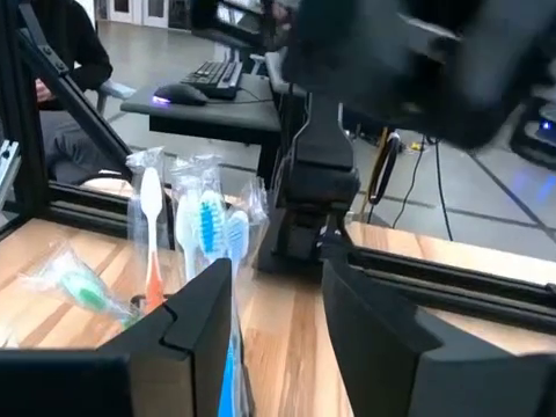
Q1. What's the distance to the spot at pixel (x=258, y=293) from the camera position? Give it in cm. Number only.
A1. 43.4

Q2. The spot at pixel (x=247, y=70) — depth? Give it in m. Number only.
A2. 1.224

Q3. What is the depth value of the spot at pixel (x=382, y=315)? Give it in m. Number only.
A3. 0.073

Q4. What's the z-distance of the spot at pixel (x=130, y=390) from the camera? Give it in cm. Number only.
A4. 3.4

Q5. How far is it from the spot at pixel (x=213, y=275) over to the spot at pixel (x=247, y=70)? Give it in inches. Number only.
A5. 48.4

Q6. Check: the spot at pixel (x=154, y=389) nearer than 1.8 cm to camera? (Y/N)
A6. N.

